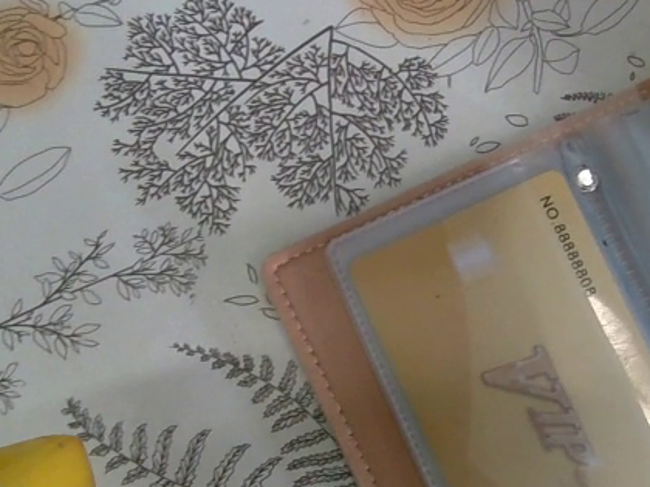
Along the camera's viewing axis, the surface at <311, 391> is 14.4 cm out.
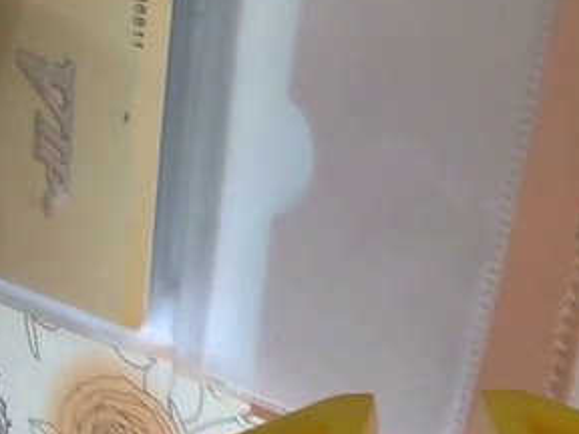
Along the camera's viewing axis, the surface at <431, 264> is 13.1 cm out.
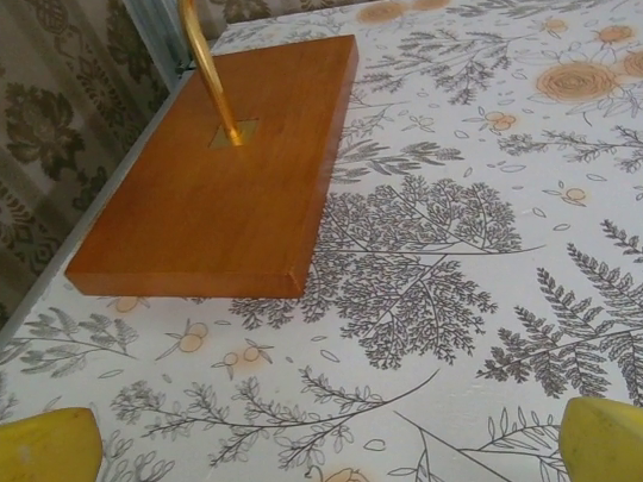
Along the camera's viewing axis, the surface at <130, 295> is 22.9 cm out.
